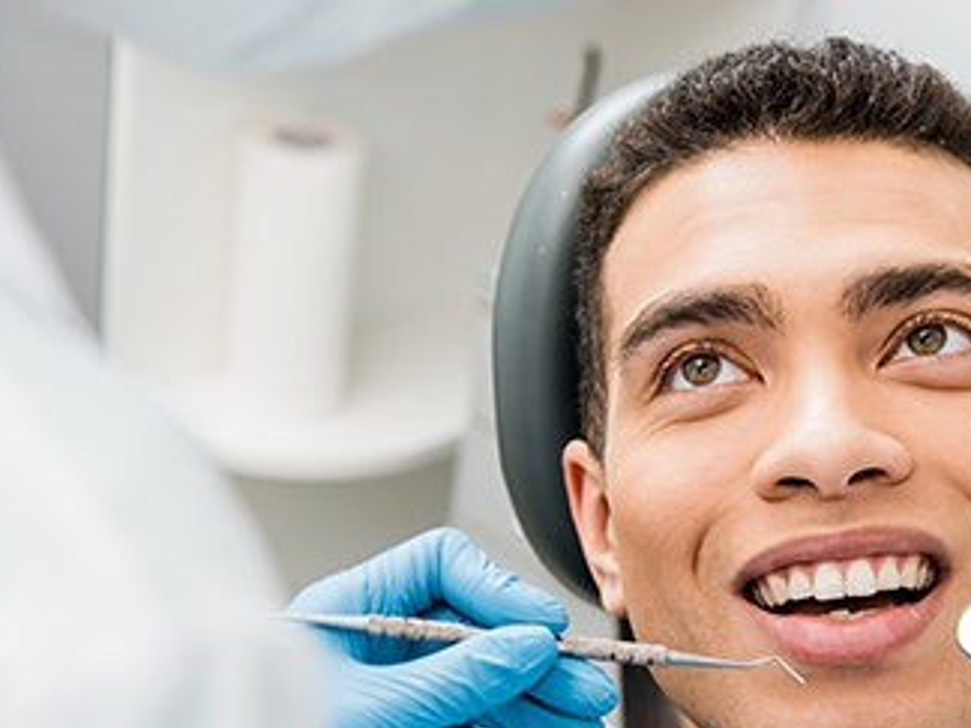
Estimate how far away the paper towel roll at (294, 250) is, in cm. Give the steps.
Opposite edges: (304, 122), (285, 410)
Real span ≈ 36.1 cm
Span in pixels = √((304 − 285)² + (410 − 122)²) = 289 px
Focal length ≈ 2060 px
Depth = focal length × real span / span in pixels = 2060 × 36.1 / 289 = 257.3 cm
